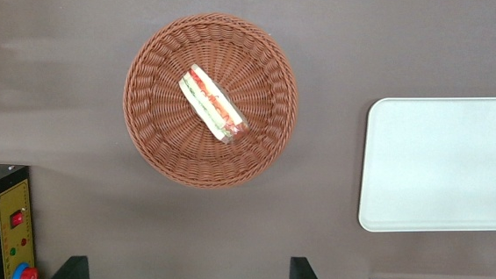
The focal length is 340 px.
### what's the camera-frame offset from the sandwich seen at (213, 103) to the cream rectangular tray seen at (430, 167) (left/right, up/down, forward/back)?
Right: 41.7 centimetres, down: 10.3 centimetres, forward: 12.9 centimetres

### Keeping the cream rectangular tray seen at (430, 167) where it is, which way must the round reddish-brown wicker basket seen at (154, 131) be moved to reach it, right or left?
Right

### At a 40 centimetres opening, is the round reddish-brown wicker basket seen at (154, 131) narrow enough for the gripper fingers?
Yes

